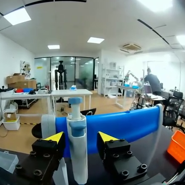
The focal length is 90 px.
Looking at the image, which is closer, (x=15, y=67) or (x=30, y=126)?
(x=30, y=126)

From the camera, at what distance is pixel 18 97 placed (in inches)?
45.82

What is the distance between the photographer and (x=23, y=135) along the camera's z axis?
1.150 meters

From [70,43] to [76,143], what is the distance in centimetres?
436.8

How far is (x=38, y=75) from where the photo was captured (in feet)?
15.860

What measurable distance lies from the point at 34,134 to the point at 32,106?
228.9 cm

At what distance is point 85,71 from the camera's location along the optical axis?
5.698m

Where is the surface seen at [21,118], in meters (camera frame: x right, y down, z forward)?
(-1.852, 0.661, 1.699)

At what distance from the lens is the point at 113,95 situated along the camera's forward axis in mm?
4496

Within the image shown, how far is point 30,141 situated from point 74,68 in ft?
16.465

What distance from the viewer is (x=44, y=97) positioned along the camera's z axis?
4.620ft

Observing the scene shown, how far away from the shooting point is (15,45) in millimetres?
2113

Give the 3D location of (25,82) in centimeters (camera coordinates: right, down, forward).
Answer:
(-209.0, -36.2, 221.1)

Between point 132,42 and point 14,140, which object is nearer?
point 14,140

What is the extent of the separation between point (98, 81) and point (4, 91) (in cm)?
449.3

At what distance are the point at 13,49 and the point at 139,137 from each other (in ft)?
13.220

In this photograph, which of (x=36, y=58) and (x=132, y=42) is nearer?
(x=132, y=42)

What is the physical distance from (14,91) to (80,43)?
3518mm

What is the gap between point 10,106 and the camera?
165.2 centimetres

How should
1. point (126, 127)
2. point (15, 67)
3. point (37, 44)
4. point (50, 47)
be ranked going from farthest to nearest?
point (50, 47)
point (37, 44)
point (15, 67)
point (126, 127)

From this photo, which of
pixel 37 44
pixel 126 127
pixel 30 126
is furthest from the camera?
pixel 37 44

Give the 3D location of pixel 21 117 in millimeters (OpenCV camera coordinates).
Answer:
(-1891, 652, 1740)

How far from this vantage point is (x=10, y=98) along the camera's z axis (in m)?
1.136
